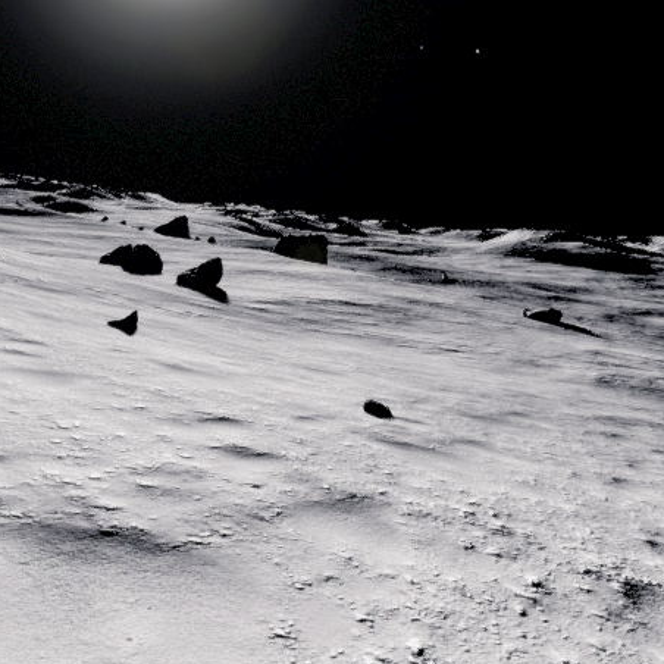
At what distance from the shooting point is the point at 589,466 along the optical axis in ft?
24.4

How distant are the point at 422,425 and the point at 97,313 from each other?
384 inches

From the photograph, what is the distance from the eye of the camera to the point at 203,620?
198cm

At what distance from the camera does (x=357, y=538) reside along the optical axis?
312 cm

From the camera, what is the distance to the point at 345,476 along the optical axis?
4.31 m

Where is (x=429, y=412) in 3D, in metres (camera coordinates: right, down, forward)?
(1.98, 1.64, 9.31)

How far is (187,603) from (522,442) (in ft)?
24.1

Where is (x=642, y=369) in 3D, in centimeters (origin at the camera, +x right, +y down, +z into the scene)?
(1592, 199, 2345)

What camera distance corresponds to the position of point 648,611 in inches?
116

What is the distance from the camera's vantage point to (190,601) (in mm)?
2091

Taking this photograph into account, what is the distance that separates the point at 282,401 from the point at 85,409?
3073 mm

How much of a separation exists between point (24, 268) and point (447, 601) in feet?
71.0

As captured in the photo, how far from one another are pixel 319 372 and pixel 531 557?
836 cm

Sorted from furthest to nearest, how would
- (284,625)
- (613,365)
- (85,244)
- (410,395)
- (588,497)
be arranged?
(85,244)
(613,365)
(410,395)
(588,497)
(284,625)

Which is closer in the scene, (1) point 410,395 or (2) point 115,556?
(2) point 115,556

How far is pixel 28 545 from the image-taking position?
2.24 meters

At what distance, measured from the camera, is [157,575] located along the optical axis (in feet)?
7.33

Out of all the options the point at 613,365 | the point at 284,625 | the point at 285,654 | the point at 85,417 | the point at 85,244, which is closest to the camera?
the point at 285,654

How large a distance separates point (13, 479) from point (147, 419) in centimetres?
186

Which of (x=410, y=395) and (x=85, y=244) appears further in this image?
(x=85, y=244)

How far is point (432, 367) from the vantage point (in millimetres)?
16006

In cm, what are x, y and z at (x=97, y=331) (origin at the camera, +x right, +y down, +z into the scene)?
(-491, 3, 1009)

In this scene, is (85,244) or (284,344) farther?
(85,244)
